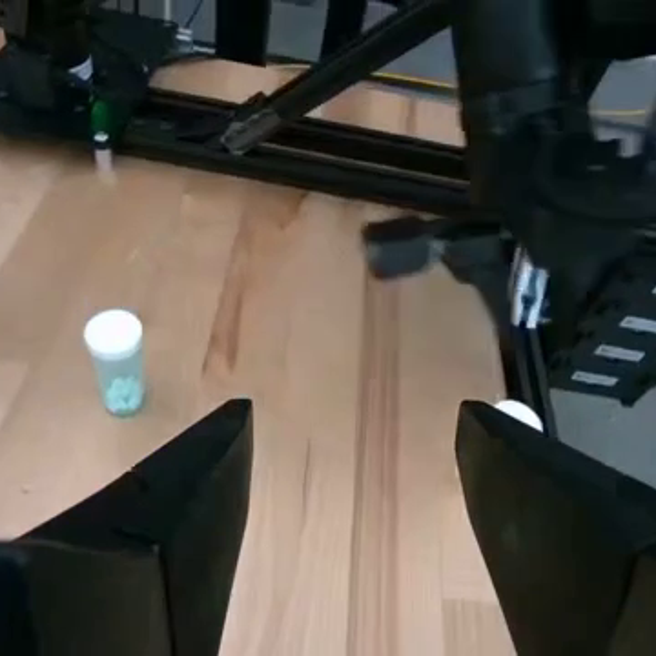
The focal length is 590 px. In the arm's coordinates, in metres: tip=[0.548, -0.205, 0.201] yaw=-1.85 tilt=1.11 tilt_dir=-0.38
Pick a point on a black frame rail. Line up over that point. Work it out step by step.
Black frame rail: pixel (314, 148)
Where the gripper would land: below the picture
Error right in the picture ≈ 0.033 m
Error up in the picture ≈ 0.390 m
Picture right, in the arm's axes = (cos(yaw), sin(yaw)) = (cos(-1.85), sin(-1.85)) = (-0.276, -0.961)
Picture up, in the arm's axes = (-sin(yaw), cos(yaw)) = (0.961, -0.276)
Move = error right × picture right + error up × picture up = 0.033 × (-0.276, -0.961) + 0.390 × (0.961, -0.276) = (0.366, -0.139) m
New position = tip + move = (0.548, -0.205) + (0.366, -0.139) = (0.914, -0.344) m
Distance to move = √(0.366² + (-0.139)²) = 0.392 m
Lined up to begin with (within 0.02 m)? 0.392 ≥ 0.02, so no
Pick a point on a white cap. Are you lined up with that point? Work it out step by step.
White cap: pixel (113, 330)
Where the gripper would land: below the picture
Error right in the picture ≈ -0.077 m
Error up in the picture ≈ 0.133 m
Picture right, in the arm's axes = (cos(yaw), sin(yaw)) = (cos(-1.85), sin(-1.85)) = (-0.276, -0.961)
Picture up, in the arm's axes = (-sin(yaw), cos(yaw)) = (0.961, -0.276)
Move = error right × picture right + error up × picture up = -0.077 × (-0.276, -0.961) + 0.133 × (0.961, -0.276) = (0.149, 0.037) m
New position = tip + move = (0.548, -0.205) + (0.149, 0.037) = (0.697, -0.168) m
Distance to move = √(0.149² + 0.037²) = 0.154 m
Lined up (within 0.02 m)? 0.154 ≥ 0.02, so no
